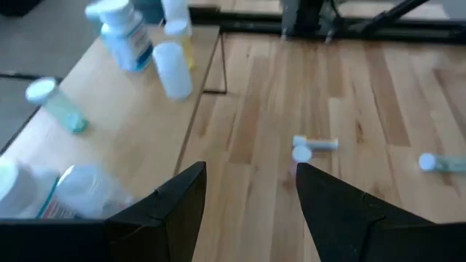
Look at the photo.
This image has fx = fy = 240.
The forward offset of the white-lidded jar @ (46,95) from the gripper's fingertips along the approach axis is 12.4 cm.
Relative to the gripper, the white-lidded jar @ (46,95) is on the left.
